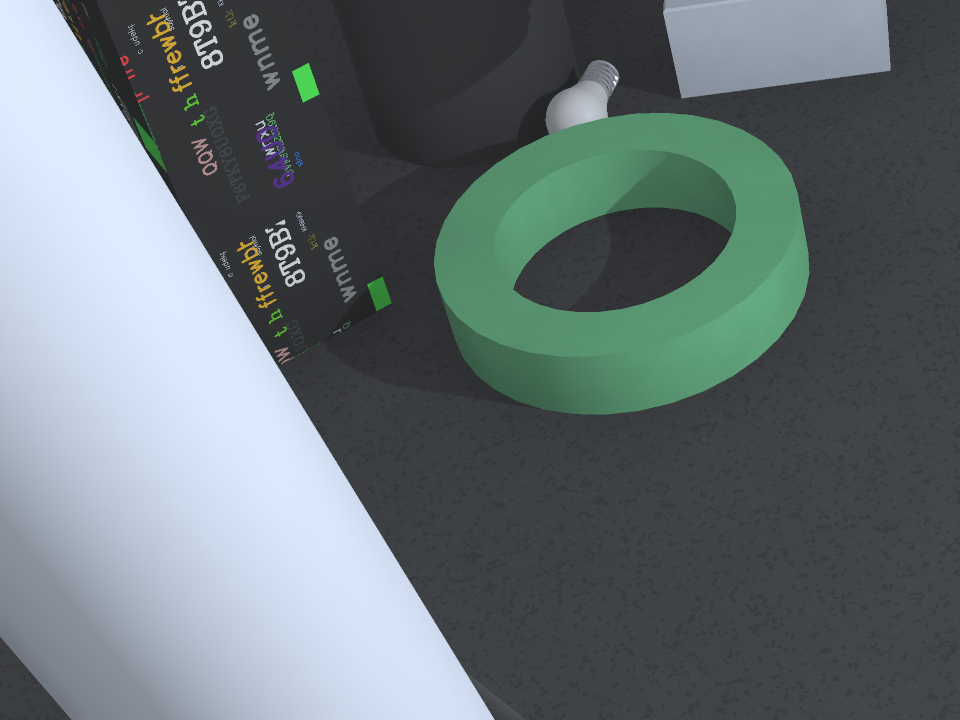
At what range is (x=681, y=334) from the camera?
665 millimetres

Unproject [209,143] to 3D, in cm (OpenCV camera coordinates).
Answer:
(-8.0, -6.4, 67.7)

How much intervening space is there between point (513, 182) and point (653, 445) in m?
0.11

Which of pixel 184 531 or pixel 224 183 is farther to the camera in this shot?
pixel 224 183

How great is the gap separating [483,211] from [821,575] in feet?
0.58

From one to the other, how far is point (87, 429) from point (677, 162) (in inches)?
17.21

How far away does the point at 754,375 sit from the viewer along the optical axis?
2.234ft

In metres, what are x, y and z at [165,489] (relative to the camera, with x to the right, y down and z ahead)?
(-0.045, 0.018, 0.328)

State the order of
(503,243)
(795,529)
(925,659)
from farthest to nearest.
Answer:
(503,243) → (795,529) → (925,659)

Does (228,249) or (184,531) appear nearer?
(184,531)

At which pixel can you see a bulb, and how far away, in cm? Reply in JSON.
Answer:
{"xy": [583, 98], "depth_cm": 76.7}

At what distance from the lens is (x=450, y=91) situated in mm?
767

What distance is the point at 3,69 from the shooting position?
286mm

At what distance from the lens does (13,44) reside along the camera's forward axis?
287 mm

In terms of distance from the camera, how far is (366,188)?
0.79 m

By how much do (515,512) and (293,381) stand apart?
0.10 meters

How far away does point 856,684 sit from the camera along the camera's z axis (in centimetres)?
59.0

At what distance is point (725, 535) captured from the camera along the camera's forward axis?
63.7 cm
